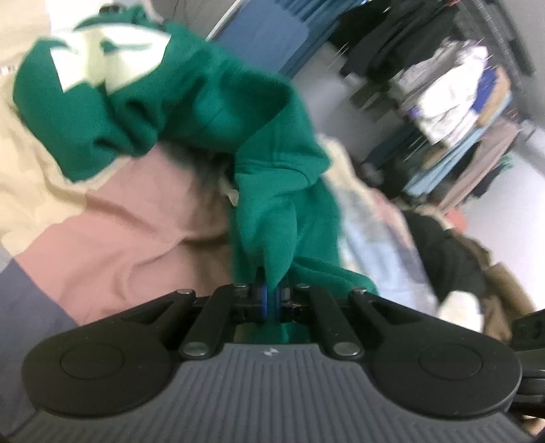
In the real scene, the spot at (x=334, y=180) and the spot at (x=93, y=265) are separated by 634mm, point to point.
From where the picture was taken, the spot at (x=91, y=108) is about 205mm away.
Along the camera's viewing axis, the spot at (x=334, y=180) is 709mm out.
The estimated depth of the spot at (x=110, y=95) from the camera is 221mm.
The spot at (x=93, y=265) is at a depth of 195mm.
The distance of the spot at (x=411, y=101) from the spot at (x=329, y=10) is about 1090mm.
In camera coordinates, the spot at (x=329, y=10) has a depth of 1587mm.
